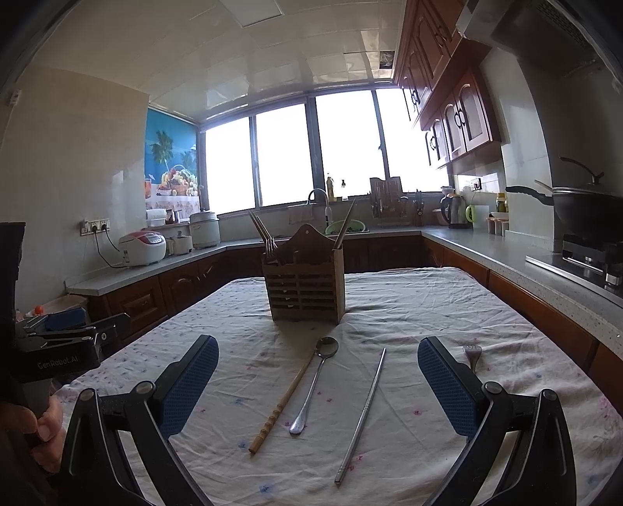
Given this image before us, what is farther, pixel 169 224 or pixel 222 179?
pixel 222 179

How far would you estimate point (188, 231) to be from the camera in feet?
6.522

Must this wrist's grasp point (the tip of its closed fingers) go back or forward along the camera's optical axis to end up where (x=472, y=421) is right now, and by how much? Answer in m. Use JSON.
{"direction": "back", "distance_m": 0.075}

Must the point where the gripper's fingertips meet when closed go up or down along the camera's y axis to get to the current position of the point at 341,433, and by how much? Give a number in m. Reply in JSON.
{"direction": "down", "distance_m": 0.123}

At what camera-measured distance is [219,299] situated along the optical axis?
24.98 inches

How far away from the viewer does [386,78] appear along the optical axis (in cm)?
176.0

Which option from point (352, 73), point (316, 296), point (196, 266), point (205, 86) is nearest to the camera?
point (316, 296)

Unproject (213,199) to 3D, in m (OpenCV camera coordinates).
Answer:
(-1.192, -0.776, 2.506)

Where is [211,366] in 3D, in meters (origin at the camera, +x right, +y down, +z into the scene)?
(-0.049, 0.045, 0.096)

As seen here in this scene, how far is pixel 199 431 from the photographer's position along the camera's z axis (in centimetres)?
18.8

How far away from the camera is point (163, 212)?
1.729m

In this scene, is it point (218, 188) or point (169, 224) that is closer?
point (169, 224)

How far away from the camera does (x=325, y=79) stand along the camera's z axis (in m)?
1.789

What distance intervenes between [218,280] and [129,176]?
3.634ft

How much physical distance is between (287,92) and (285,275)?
95.24 inches

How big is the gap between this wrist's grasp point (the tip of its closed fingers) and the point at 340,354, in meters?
0.227

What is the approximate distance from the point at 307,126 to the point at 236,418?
2.490 m

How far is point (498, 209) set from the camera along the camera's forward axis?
42.82 inches

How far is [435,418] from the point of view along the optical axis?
7.19 inches

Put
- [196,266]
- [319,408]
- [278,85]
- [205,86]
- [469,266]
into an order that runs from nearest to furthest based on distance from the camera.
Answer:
[319,408]
[469,266]
[196,266]
[205,86]
[278,85]

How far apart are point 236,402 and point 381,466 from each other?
0.178 metres

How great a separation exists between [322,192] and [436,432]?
1.934 m

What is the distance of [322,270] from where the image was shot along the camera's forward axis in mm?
424

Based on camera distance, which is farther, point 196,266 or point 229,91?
point 229,91

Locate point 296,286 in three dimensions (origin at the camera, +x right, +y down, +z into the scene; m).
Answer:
(-0.039, 0.036, 0.450)

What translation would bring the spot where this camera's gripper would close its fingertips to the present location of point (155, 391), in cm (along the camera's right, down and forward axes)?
(-5.7, 0.7, -6.8)

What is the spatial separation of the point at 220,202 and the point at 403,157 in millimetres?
1997
